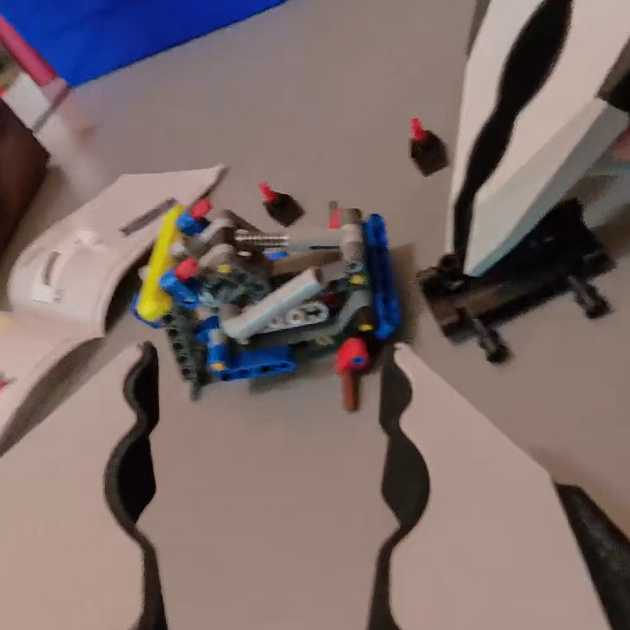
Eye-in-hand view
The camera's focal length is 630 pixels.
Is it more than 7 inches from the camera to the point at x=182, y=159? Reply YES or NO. YES
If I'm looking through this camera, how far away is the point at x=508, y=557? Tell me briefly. About 3.1 inches from the camera.
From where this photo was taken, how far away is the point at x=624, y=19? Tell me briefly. Roughly 7.0 inches.
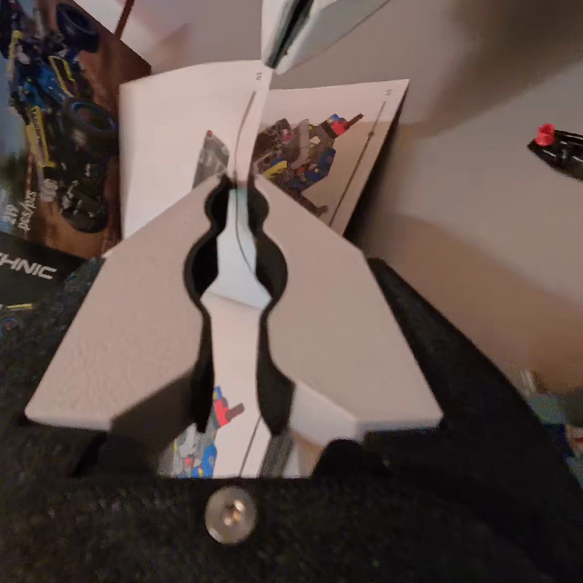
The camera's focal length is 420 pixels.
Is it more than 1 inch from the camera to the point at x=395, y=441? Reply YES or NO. YES
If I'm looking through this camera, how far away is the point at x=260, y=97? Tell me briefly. About 5.5 inches from the camera.
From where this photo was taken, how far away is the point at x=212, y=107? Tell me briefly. Roughly 5.9 inches.
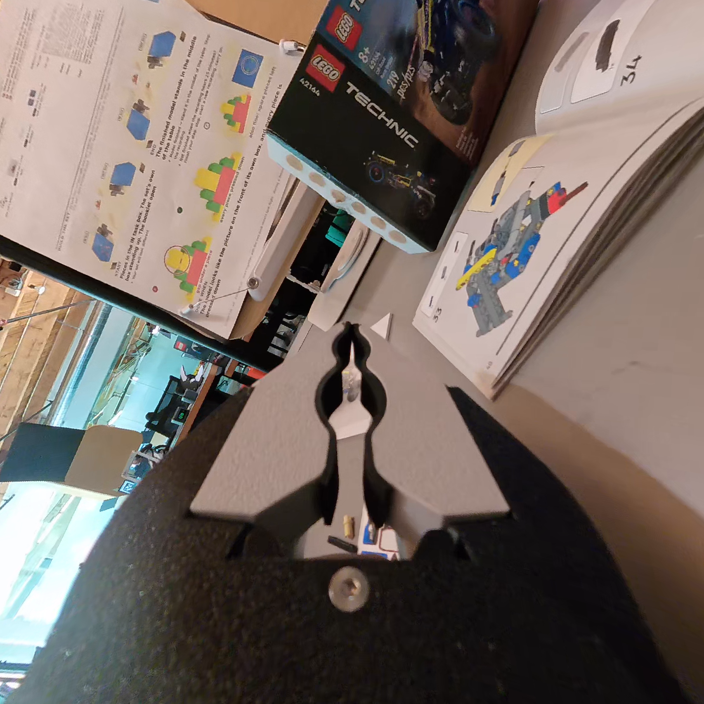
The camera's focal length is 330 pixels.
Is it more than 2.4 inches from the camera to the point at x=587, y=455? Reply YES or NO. YES
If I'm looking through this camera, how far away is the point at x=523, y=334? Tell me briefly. About 5.6 inches from the camera.
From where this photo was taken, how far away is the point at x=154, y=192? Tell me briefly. Roughly 13.9 inches.
